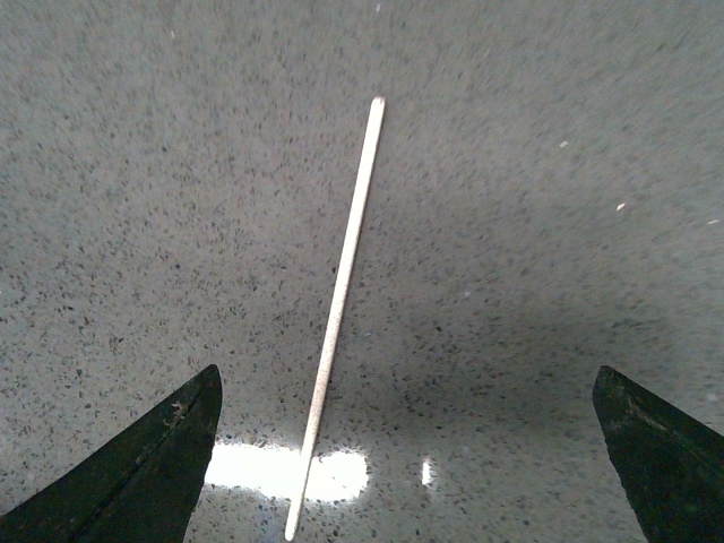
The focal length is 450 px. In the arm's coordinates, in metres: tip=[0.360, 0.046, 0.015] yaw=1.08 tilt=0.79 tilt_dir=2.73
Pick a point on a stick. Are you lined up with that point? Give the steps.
Stick: at (339, 300)
Where the gripper would land if lowered vertically: (395, 389)
Error right in the image ≈ -0.027 m
Error up in the image ≈ 0.044 m
Image right, in the arm's axes = (cos(yaw), sin(yaw)) = (cos(1.08), sin(1.08)) = (0.471, 0.882)
Image up, in the arm's axes = (-sin(yaw), cos(yaw)) = (-0.882, 0.471)
Move = error right × image right + error up × image up = -0.027 × (0.471, 0.882) + 0.044 × (-0.882, 0.471) = (-0.052, -0.003) m
Goal = tip + move = (0.360, 0.046) + (-0.052, -0.003) = (0.308, 0.043) m
Length of the move = √((-0.052)² + (-0.003)²) = 0.052 m
Lined up (within 0.02 m)? 0.052 ≥ 0.02, so no
